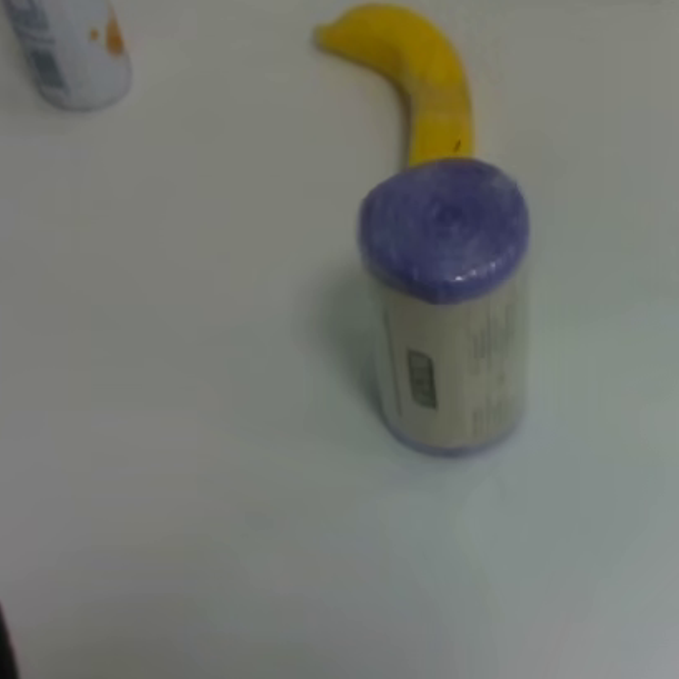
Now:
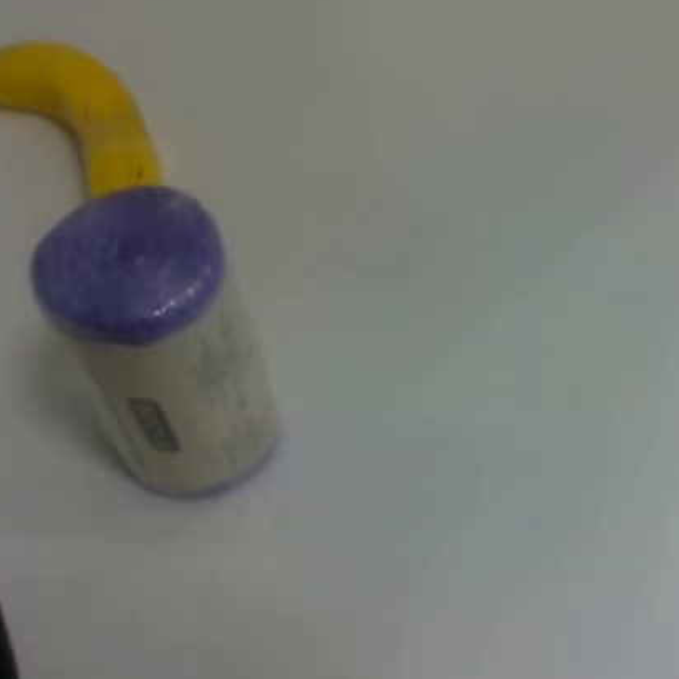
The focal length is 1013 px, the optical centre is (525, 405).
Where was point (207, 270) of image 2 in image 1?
[511, 250]
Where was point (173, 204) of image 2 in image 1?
[494, 182]
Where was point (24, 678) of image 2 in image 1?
[253, 574]
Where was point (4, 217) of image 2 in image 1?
[329, 159]
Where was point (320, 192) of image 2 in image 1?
[613, 197]
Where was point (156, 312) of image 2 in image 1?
[458, 277]
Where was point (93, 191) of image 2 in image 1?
[414, 153]
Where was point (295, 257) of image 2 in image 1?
[575, 253]
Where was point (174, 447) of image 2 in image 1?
[432, 404]
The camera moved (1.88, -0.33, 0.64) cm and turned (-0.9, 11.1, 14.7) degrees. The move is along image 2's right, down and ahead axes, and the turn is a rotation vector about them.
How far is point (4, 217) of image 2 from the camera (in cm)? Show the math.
In image 1: (329, 159)
Lens distortion: too large to triangulate
Depth ≈ 50.1 cm
